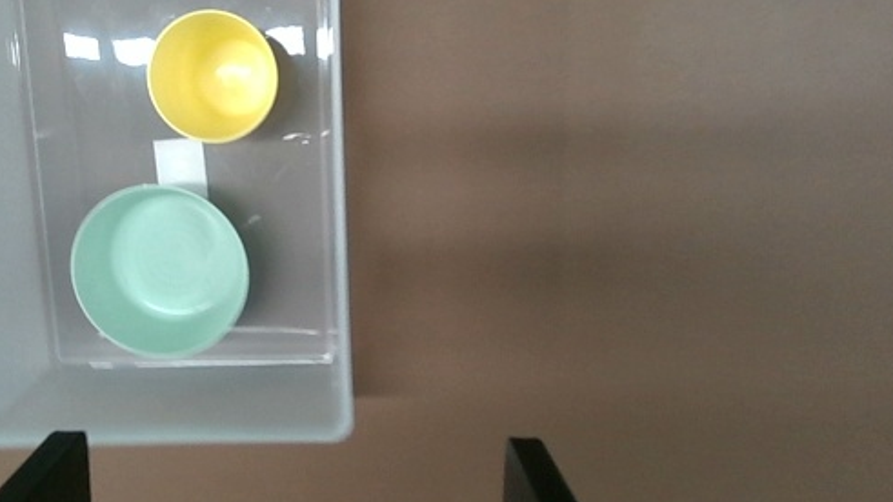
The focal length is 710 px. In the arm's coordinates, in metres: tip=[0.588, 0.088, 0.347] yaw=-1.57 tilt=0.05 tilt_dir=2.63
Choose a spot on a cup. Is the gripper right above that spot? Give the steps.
Cup: pixel (159, 255)
Spot straight below the gripper: (337, 257)
Error right in the image ~ -0.134 m
Error up in the image ~ -0.015 m
Image right, in the arm's axes = (cos(yaw), sin(yaw)) = (cos(-1.57), sin(-1.57)) = (0.001, -1.000)
Image up, in the arm's axes = (-sin(yaw), cos(yaw)) = (1.000, 0.001)
Move = error right * image right + error up * image up = -0.134 * (0.001, -1.000) + (-0.015) * (1.000, 0.001) = (-0.015, 0.134) m
Target = tip + move = (0.588, 0.088) + (-0.015, 0.134) = (0.573, 0.222) m
Distance to move = sqrt((-0.015)**2 + 0.134**2) = 0.135 m
Lined up (within 0.02 m)? 0.135 >= 0.02, so no
